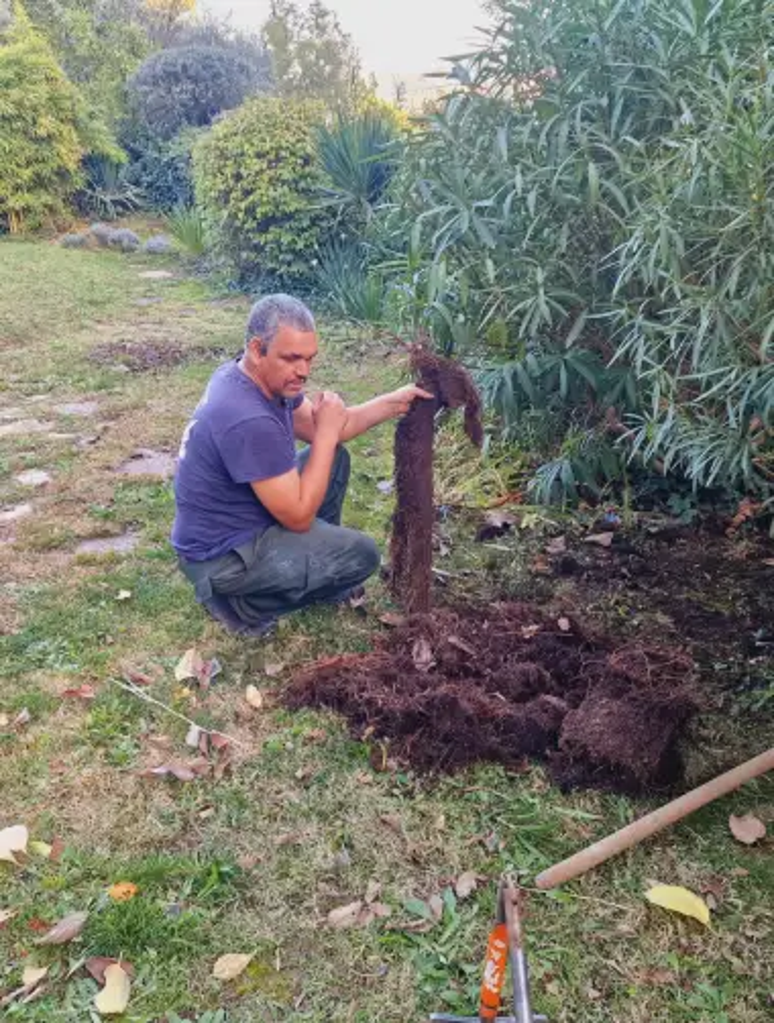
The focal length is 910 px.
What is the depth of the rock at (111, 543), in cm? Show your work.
Endpoints: (74, 552), (139, 540)
Actual size ≈ 29.2 cm
Size in pixels = √((139 - 74)² + (552 - 540)²) = 66 px
Distance = focal length × actual size / size in pixels = 910 × 29.2 / 66 = 402.6 cm
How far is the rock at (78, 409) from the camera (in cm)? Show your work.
Endpoints: (53, 410), (98, 407)
Actual size ≈ 29.1 cm
Size in pixels = √((98 - 53)² + (410 - 407)²) = 45 px
Distance = focal length × actual size / size in pixels = 910 × 29.1 / 45 = 588.5 cm
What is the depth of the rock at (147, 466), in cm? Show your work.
Endpoints: (121, 464), (173, 468)
Actual size ≈ 28.5 cm
Size in pixels = √((173 - 121)² + (468 - 464)²) = 52 px
Distance = focal length × actual size / size in pixels = 910 × 28.5 / 52 = 498.8 cm
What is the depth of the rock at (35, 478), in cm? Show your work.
Endpoints: (17, 482), (49, 474)
Actual size ≈ 17.5 cm
Size in pixels = √((49 - 17)² + (482 - 474)²) = 33 px
Distance = focal length × actual size / size in pixels = 910 × 17.5 / 33 = 482.6 cm
